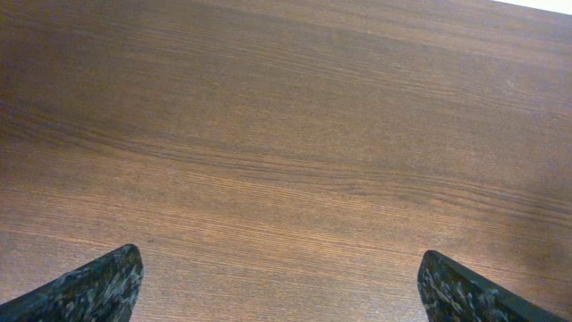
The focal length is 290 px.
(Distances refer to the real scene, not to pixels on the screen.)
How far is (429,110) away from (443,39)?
0.511 ft

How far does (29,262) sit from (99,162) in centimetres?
11.8

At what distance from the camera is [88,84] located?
0.376 metres

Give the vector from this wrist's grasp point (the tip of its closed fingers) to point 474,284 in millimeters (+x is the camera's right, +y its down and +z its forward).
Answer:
(48, -3, -24)

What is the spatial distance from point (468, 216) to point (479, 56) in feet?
0.939

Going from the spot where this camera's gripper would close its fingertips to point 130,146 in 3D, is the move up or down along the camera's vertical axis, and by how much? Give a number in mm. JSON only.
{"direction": "up", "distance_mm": 52}

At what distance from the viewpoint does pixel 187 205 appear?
1.073 feet

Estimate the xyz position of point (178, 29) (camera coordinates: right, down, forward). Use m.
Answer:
(-0.162, -0.196, 0.429)

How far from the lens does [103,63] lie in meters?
0.391

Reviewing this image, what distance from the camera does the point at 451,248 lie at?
13.49 inches

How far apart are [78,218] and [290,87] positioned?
301 mm

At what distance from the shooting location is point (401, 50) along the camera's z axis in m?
0.463

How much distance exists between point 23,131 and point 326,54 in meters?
0.406

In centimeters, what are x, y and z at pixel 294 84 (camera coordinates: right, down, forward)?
(1.0, -10.9, 41.2)

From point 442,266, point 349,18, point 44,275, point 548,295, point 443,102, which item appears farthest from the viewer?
point 349,18

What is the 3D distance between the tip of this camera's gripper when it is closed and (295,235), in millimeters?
238

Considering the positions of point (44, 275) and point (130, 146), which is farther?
point (130, 146)

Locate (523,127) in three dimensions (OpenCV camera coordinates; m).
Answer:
(0.353, -0.051, 0.429)

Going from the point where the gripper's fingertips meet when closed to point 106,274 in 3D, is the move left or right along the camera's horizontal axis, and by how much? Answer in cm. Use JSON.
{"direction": "left", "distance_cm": 4.6}

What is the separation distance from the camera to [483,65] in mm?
471

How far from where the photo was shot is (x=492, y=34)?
1.656 feet

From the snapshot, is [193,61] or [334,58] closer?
[193,61]

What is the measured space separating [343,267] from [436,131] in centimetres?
23.6

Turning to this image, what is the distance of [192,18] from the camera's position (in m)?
0.442

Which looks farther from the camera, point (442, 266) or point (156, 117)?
point (156, 117)

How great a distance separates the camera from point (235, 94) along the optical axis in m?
0.394

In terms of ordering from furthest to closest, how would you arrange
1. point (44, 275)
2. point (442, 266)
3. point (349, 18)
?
point (349, 18), point (44, 275), point (442, 266)
